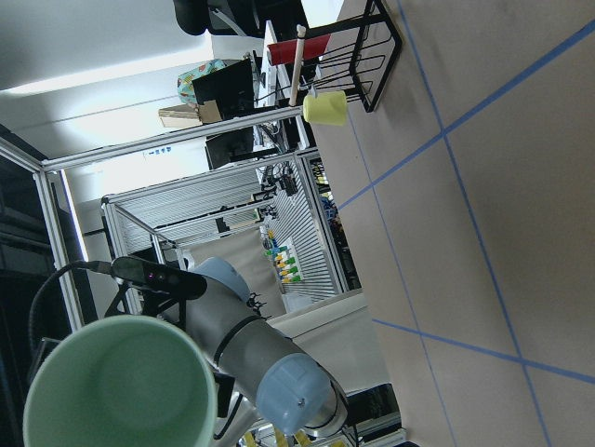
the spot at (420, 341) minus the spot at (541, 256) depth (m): 0.525
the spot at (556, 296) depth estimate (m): 0.587
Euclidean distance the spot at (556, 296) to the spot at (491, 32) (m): 0.367
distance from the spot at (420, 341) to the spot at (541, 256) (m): 0.587
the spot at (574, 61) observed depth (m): 0.458
